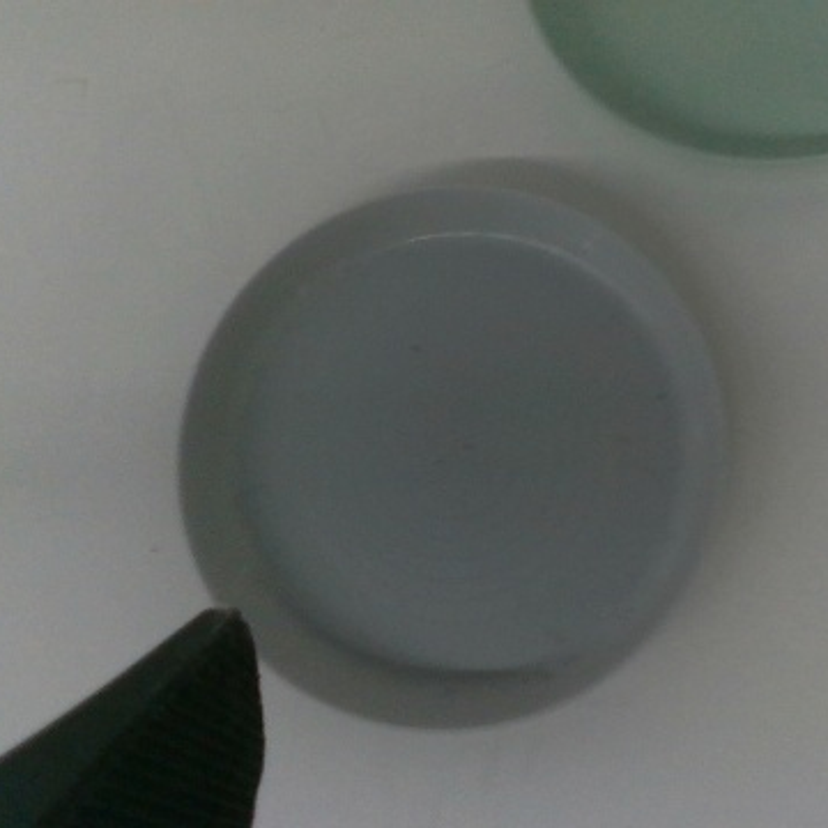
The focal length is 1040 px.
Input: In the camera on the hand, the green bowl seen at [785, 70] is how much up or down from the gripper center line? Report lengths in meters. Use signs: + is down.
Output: -0.056
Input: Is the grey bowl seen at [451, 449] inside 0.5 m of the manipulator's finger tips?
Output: yes
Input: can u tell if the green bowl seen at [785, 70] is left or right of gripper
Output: right
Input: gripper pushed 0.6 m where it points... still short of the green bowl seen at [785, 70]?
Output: no
